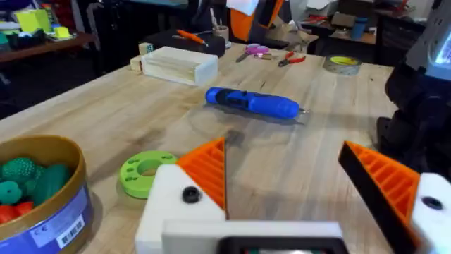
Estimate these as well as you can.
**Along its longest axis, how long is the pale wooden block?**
21.4 cm.

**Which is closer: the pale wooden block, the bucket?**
The bucket.

